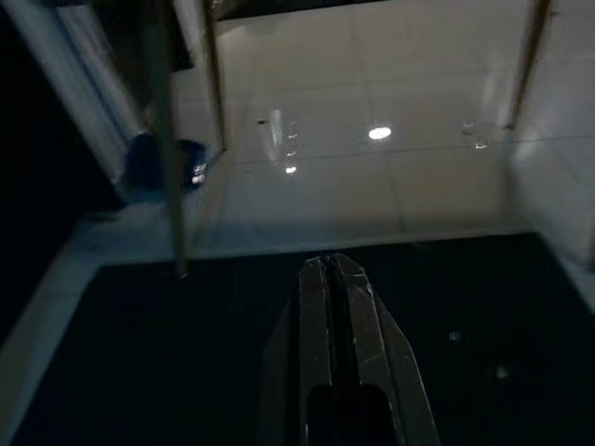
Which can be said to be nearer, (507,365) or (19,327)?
(507,365)

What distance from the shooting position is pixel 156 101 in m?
0.761

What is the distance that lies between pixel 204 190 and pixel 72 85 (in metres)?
0.480

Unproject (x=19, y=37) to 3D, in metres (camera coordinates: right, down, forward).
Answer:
(-0.680, -0.440, 0.904)

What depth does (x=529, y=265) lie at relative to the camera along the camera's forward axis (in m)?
0.962

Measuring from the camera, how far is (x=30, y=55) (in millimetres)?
928

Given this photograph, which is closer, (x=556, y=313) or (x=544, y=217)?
(x=556, y=313)

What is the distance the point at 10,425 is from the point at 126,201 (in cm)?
68.5

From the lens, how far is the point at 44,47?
3.169 ft

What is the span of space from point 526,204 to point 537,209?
3.1cm

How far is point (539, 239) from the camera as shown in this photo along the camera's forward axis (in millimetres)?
1016

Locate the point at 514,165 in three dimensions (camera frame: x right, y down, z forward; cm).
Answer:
(68.0, -18.2, 123.6)

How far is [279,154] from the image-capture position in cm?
140.2

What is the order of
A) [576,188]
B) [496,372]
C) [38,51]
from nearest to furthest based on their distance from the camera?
[496,372] → [38,51] → [576,188]

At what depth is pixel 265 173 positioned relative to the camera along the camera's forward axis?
133.3 cm

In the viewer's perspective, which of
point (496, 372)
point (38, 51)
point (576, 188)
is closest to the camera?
point (496, 372)

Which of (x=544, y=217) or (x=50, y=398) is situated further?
(x=544, y=217)

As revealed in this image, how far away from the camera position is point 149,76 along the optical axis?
740 millimetres

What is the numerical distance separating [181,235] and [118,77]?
27.86 inches

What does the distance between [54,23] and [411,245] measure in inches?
44.20

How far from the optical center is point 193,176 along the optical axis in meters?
1.331

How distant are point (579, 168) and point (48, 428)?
5.205ft

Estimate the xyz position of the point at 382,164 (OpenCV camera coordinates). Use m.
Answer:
(0.267, -0.195, 1.307)
